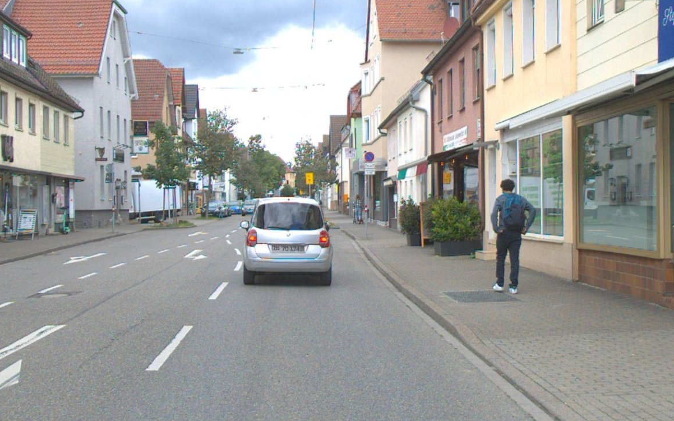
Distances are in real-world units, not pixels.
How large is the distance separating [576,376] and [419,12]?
47.3 m

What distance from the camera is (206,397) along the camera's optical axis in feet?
23.9

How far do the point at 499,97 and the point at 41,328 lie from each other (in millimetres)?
13219

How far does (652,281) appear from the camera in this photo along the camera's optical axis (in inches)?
508

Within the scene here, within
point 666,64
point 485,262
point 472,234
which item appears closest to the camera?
point 666,64

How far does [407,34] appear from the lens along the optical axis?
52.5 metres

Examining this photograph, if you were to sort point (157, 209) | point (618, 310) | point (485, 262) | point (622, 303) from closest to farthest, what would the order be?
point (618, 310) → point (622, 303) → point (485, 262) → point (157, 209)

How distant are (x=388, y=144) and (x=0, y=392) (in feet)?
138

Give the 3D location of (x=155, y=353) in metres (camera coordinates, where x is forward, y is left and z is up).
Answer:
(9.20, 1.80, -1.35)

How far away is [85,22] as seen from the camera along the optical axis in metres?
52.9

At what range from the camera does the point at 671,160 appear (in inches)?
482

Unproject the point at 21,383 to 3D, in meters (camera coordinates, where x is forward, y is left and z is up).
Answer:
(7.67, 2.62, -1.36)

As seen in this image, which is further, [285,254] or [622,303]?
[285,254]

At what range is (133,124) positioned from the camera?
61.2 metres

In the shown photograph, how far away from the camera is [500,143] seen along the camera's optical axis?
851 inches

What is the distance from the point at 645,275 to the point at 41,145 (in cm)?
3124

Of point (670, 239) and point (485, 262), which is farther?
point (485, 262)

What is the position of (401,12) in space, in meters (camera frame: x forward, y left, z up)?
(53.75, -3.73, 10.88)

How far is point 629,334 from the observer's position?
1031 centimetres

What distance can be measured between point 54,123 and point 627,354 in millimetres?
36353

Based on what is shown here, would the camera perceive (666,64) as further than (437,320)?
No

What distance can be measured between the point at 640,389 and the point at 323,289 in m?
9.28

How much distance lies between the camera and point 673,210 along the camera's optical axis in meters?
14.2
